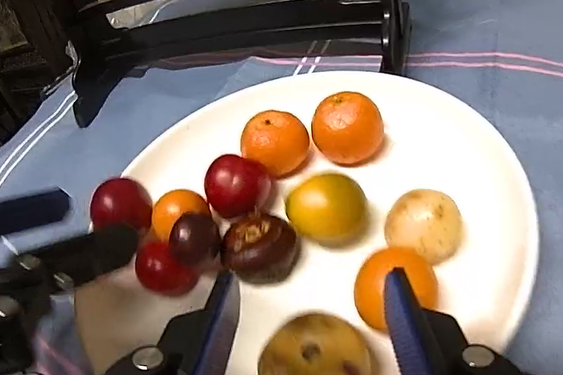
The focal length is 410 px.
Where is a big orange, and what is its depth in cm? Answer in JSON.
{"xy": [346, 124], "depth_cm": 24.2}
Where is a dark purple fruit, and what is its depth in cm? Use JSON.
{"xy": [194, 239], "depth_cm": 19.7}
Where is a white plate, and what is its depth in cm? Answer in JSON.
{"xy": [442, 146], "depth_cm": 23.5}
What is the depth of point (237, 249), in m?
0.207
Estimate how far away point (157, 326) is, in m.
0.208
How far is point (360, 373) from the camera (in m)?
0.145
